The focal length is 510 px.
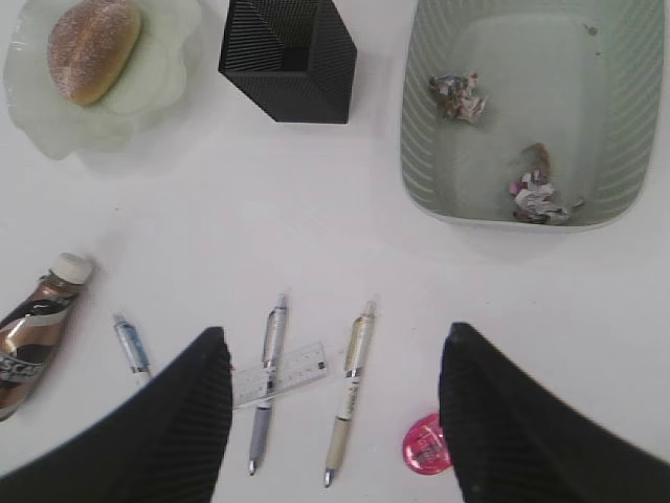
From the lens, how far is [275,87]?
1.301 feet

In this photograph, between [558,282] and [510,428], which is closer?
[510,428]

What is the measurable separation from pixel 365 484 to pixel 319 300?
15.0 centimetres

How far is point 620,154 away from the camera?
36.3cm

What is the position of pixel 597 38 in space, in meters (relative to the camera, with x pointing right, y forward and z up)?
(0.204, 0.407, 0.152)

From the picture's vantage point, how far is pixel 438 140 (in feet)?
1.40

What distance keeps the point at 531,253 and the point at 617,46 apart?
167mm

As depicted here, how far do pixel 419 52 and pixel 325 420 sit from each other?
0.30 metres

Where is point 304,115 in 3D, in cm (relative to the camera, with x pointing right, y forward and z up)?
(-2.9, 45.6, 10.3)

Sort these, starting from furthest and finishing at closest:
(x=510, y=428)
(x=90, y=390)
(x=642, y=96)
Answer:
(x=90, y=390), (x=642, y=96), (x=510, y=428)

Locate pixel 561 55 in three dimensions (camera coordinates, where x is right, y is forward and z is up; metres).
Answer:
(0.180, 0.414, 0.141)

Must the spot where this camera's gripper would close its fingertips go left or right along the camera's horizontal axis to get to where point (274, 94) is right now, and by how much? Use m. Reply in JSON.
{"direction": "left", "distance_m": 0.049}

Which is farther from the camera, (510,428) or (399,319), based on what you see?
(399,319)

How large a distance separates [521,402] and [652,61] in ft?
1.07

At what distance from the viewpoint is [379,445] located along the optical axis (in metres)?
0.41

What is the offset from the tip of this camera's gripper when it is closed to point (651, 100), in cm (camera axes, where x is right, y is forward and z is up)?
(19.7, 20.1, 10.7)

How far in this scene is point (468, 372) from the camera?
9.8cm

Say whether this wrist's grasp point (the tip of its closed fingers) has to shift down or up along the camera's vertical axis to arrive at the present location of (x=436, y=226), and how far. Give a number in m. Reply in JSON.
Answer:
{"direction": "up", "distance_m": 0.029}

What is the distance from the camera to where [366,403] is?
1.373 feet

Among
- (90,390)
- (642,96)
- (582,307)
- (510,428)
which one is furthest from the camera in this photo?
(90,390)

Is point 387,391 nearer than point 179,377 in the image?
No

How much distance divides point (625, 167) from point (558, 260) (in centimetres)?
8.3

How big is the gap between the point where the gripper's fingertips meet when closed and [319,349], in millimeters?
324

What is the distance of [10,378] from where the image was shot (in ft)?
1.54

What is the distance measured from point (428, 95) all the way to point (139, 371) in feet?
1.15

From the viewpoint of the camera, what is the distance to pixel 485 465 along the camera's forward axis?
9.1 cm

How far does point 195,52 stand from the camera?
0.52 m
